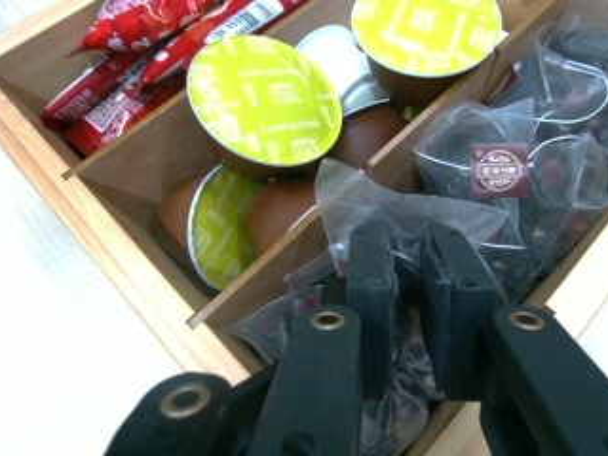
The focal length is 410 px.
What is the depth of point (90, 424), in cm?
17.2
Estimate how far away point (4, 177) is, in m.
0.223
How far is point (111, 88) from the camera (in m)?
0.182
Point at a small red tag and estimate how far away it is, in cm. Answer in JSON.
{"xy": [498, 158], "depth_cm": 15.0}
